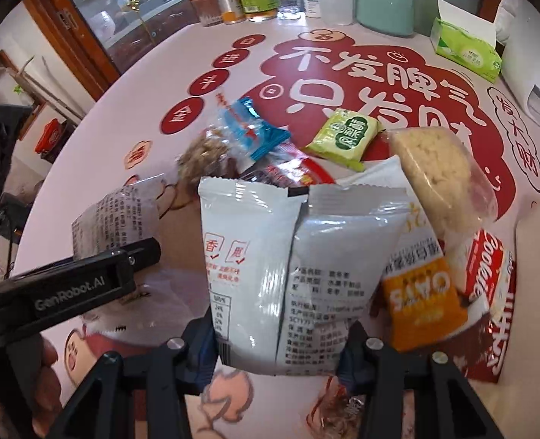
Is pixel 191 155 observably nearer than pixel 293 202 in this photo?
No

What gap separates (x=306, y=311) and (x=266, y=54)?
33.1 cm

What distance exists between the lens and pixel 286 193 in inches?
3.59

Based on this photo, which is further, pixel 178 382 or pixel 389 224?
pixel 389 224

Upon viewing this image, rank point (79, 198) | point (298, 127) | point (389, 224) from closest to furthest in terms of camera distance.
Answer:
point (389, 224), point (298, 127), point (79, 198)

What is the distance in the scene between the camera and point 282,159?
6.96 inches

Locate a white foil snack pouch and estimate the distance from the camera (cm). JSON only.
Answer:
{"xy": [293, 277], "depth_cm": 8.2}

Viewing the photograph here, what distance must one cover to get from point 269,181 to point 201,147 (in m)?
0.057

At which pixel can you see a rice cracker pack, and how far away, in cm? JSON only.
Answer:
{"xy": [444, 178], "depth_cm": 12.3}

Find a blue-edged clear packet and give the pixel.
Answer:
[244, 130]

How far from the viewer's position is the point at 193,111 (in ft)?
0.777

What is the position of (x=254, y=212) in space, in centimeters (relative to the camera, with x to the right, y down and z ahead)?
(-0.6, -0.3, 9.4)

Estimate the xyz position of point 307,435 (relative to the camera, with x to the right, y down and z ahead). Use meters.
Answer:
(0.024, 0.140, 0.101)

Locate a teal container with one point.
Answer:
(384, 3)

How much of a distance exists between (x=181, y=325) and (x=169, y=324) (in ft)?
0.035

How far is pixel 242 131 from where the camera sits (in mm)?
168

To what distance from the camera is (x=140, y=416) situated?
0.378ft

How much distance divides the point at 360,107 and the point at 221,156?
0.483ft

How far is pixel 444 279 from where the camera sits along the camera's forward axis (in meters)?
0.101

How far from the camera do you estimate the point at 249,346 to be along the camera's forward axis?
8.6 cm

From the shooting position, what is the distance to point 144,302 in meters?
0.155

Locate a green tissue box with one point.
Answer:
[466, 51]

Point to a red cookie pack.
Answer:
[489,277]
